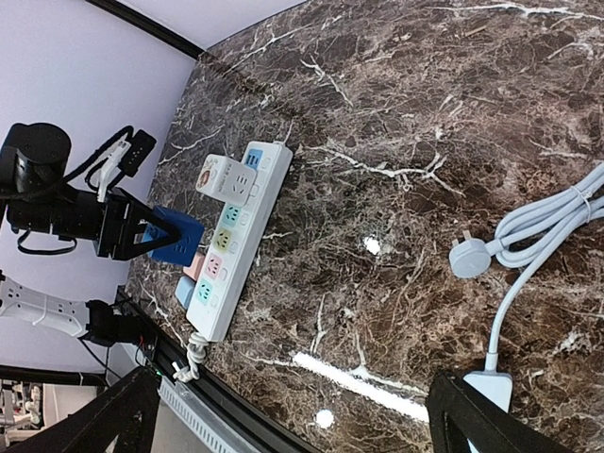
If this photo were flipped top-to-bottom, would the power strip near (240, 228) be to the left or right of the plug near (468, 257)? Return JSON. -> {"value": "left"}
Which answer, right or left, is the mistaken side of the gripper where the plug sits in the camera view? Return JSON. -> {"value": "left"}
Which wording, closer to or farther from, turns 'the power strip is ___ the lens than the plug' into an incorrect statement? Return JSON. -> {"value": "closer to"}
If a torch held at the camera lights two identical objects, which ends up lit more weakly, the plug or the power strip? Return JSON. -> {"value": "the power strip"}
